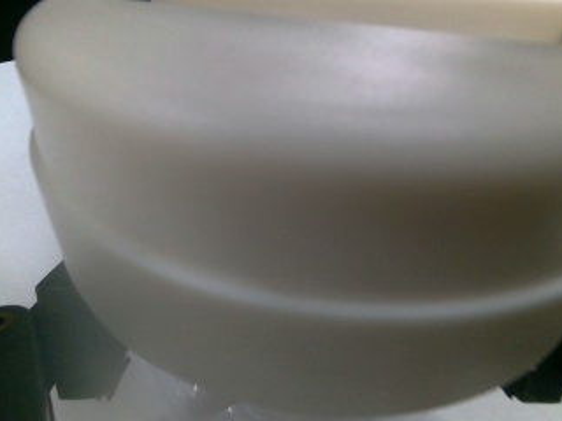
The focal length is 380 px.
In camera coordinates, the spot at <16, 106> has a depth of 27.2 cm.
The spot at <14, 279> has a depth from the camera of 15.0 cm.
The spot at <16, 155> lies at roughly 22.1 cm from the camera.
